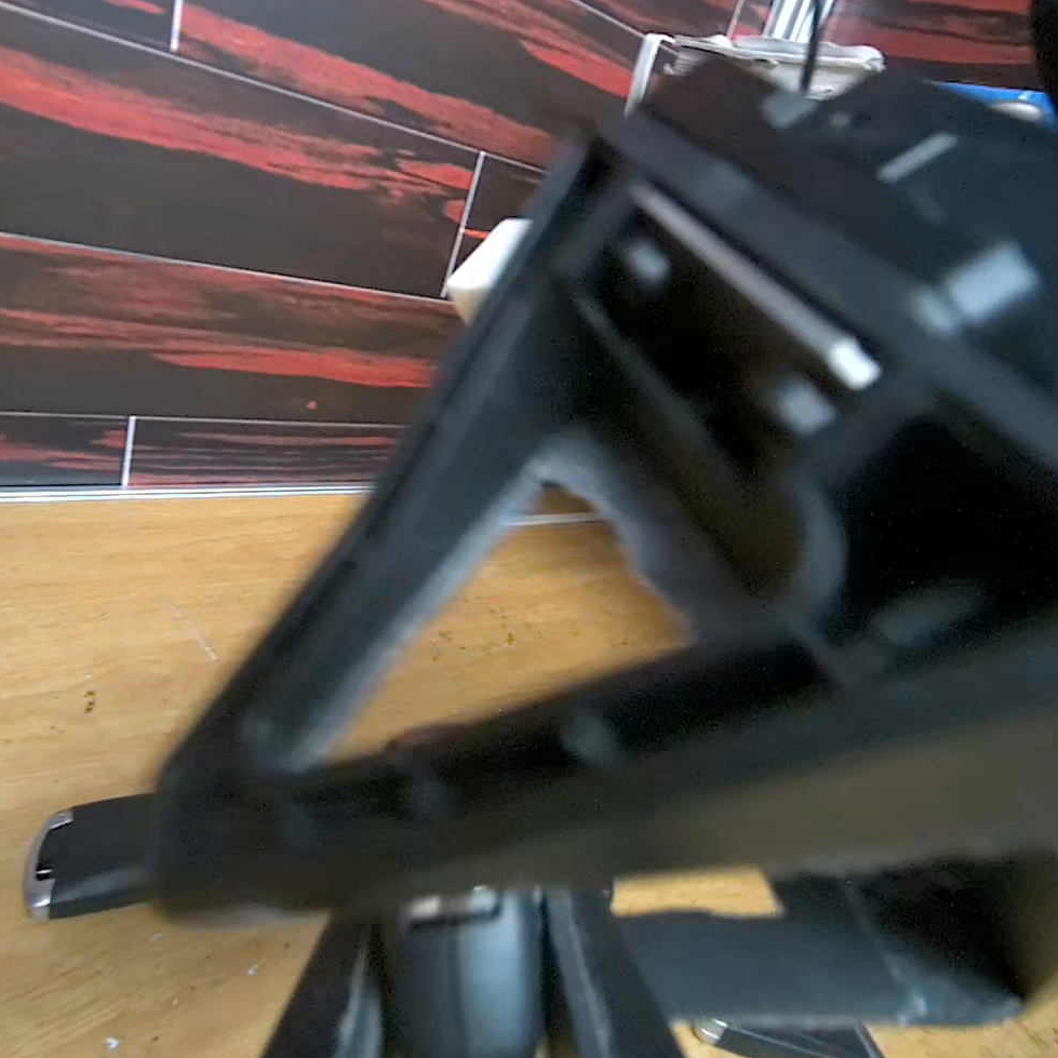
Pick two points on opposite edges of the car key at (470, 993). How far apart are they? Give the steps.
Actual span: about 1.4 cm
Edge pixels: (394, 997), (541, 991)
Span in pixels = sqrt((541 - 394)^2 + (997 - 991)^2) = 147 px
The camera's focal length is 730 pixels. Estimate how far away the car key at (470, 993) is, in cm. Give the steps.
Distance from the camera = focal length * actual span / span in pixels = 730 * 1.4 / 147 = 7.0 cm
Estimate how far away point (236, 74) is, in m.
0.453
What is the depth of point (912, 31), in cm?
61.1
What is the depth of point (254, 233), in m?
0.507
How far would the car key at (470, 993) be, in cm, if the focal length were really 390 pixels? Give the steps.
Distance from the camera = focal length * actual span / span in pixels = 390 * 1.4 / 147 = 3.7 cm
